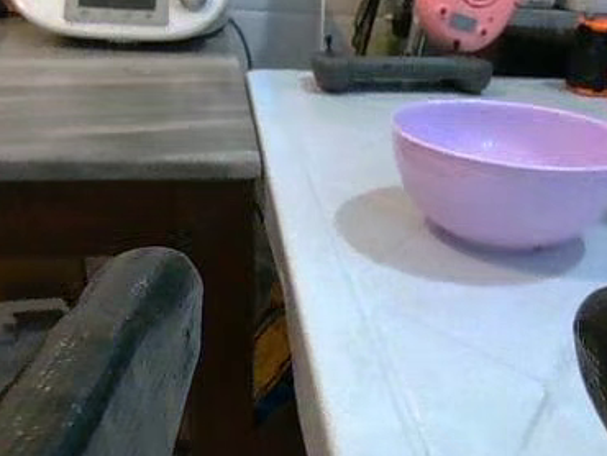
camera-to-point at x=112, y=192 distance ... 20.6 inches.
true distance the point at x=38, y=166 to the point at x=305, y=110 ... 10.6 inches.
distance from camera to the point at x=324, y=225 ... 16.2 inches.
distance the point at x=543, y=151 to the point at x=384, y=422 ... 10.5 inches.
